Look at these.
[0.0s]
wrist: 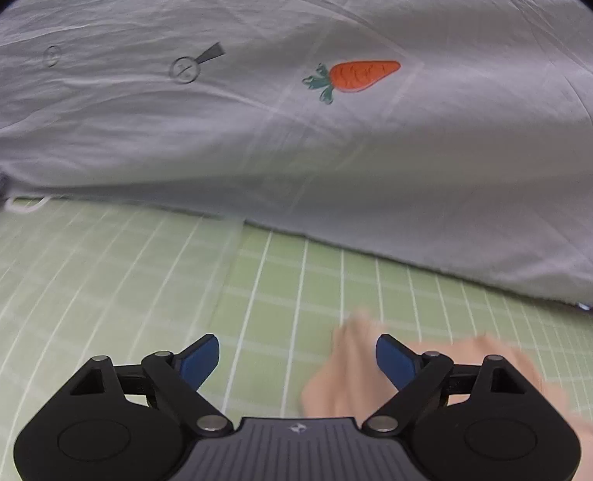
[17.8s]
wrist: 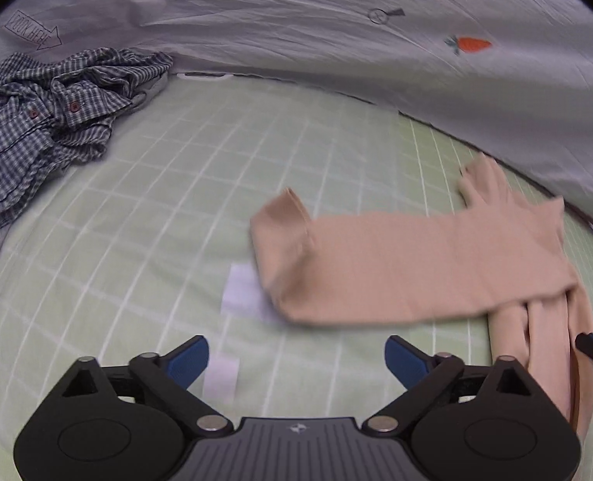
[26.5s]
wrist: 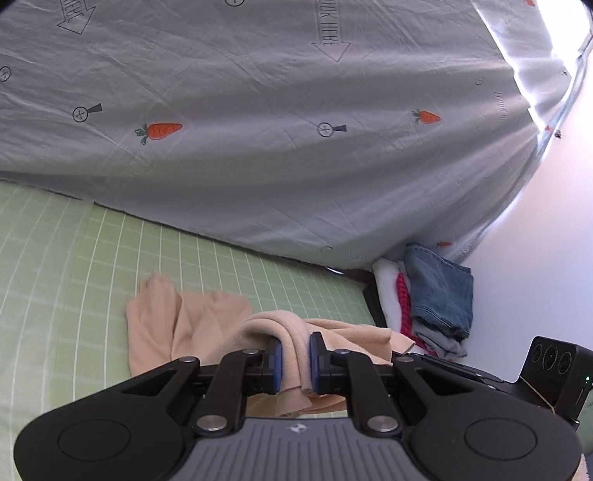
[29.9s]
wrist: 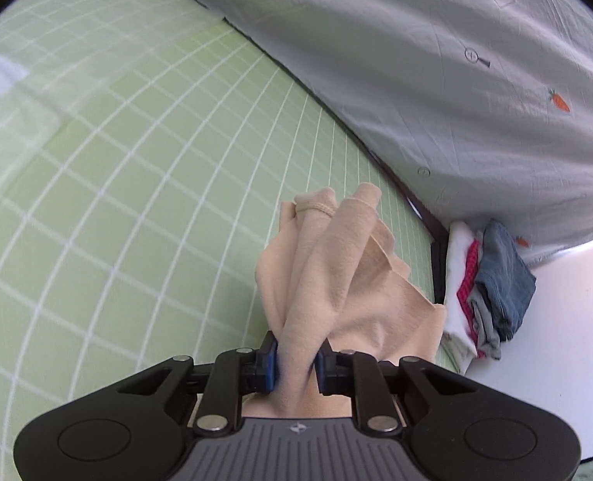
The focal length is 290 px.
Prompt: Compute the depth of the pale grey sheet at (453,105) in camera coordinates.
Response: Around 45.5 cm.

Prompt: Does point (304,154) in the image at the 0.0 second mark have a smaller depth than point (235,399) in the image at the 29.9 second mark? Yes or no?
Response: No.

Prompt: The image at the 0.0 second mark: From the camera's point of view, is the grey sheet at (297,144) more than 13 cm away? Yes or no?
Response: Yes.

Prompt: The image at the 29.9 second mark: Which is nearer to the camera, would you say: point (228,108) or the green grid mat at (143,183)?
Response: The green grid mat at (143,183).

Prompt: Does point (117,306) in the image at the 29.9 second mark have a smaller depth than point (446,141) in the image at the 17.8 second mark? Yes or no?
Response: Yes.

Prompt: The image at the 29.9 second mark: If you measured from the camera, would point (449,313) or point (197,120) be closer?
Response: Point (197,120).

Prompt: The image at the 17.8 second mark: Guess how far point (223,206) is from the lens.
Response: Around 23.8 cm.

